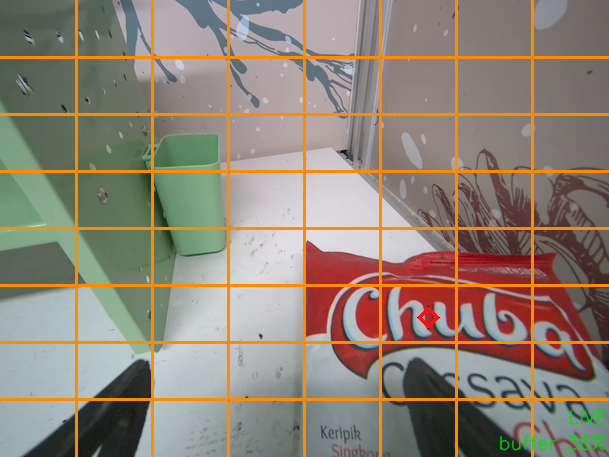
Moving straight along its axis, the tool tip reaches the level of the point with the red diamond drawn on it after 4.5 cm.
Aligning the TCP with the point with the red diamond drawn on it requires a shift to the right.
